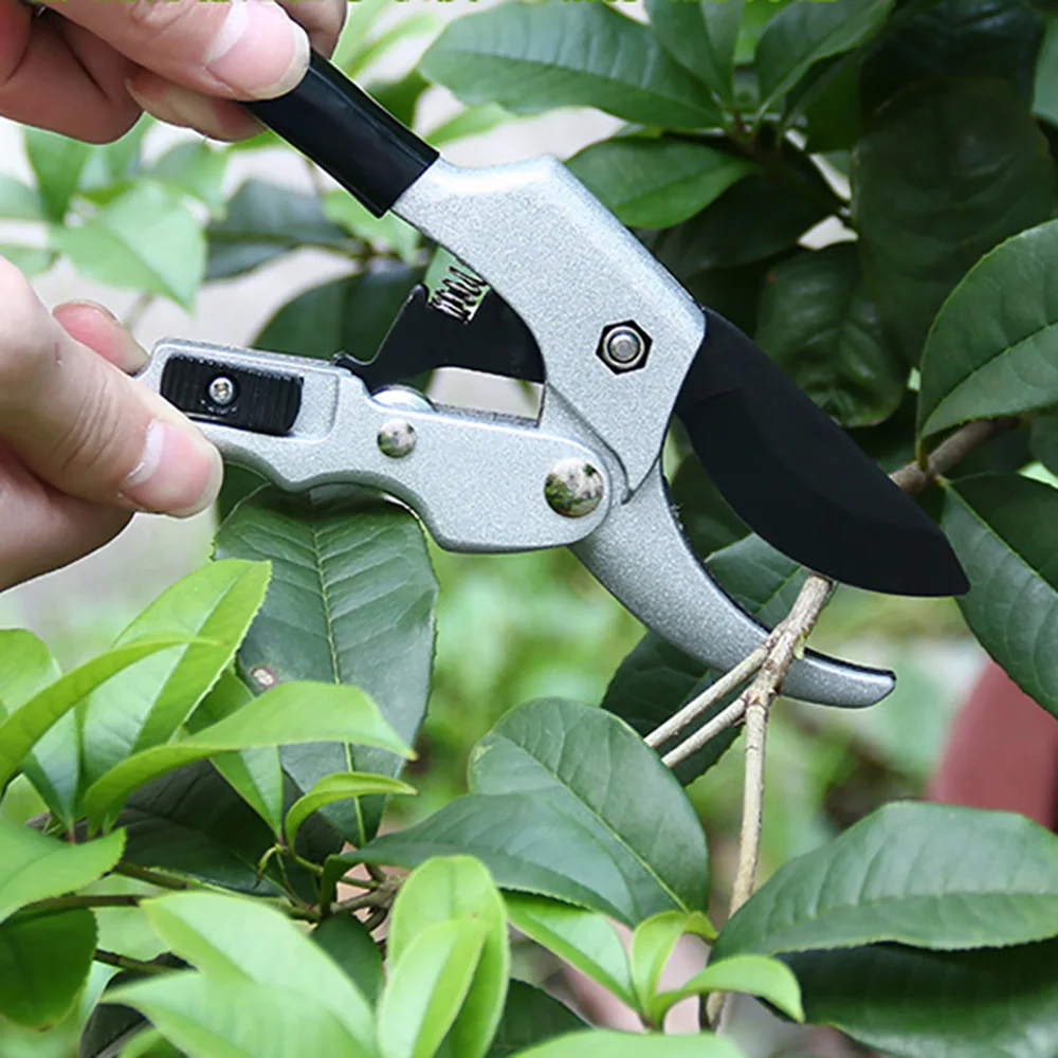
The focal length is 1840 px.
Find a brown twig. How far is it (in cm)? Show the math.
Position in the image: (788, 652)
Edge pixels: (708, 1020), (970, 423)
Size in the image = sqrt((970 - 708)**2 + (1020 - 423)**2) = 652 px
Actual size ~ 10.5 cm
Depth = focal length * actual size / size in the image = 1840 * 10.5 / 652 = 29.6 cm
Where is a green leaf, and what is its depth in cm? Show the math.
Position in the image: (341, 618)
Edge pixels: (312, 497), (372, 831)
Size in the image = sqrt((372 - 312)**2 + (831 - 497)**2) = 339 px
Actual size ~ 5.5 cm
Depth = focal length * actual size / size in the image = 1840 * 5.5 / 339 = 29.9 cm
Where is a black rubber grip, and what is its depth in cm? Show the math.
Position in the image: (348, 134)
Edge pixels: (289, 92), (414, 181)
Size in the image = sqrt((414 - 289)**2 + (181 - 92)**2) = 153 px
Actual size ~ 2.6 cm
Depth = focal length * actual size / size in the image = 1840 * 2.6 / 153 = 31.3 cm
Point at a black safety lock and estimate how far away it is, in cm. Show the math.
Position in the image: (233, 395)
Edge pixels: (162, 379), (299, 408)
Size in the image = sqrt((299 - 162)**2 + (408 - 379)**2) = 140 px
Actual size ~ 2.4 cm
Depth = focal length * actual size / size in the image = 1840 * 2.4 / 140 = 31.5 cm
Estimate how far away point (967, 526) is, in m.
0.332
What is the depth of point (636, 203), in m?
0.366
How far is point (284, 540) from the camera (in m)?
0.312
